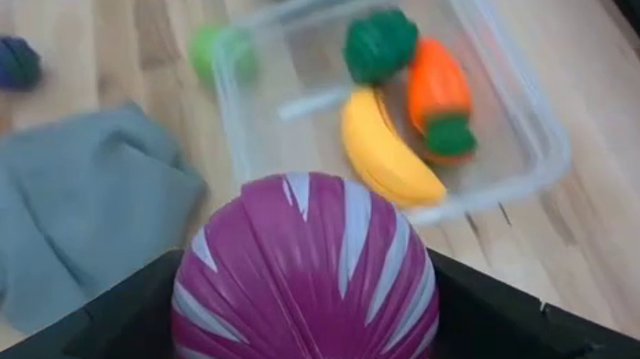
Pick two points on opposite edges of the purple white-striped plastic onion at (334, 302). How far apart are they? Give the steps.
Real size ≈ 4.8 cm
Edge pixels: (172, 302), (438, 302)
Size in the image = 438 − 172 = 266 px
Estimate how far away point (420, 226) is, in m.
0.289
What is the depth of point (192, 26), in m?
0.403
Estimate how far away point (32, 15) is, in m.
0.465
